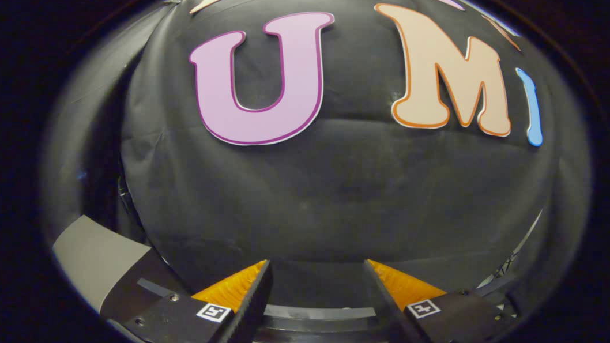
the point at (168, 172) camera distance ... 41.7 centimeters
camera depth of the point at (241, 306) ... 6.8 centimeters
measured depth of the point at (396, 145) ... 28.1 centimeters
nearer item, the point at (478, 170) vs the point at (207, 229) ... The point at (478, 170)
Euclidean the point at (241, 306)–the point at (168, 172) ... 49.4 centimeters
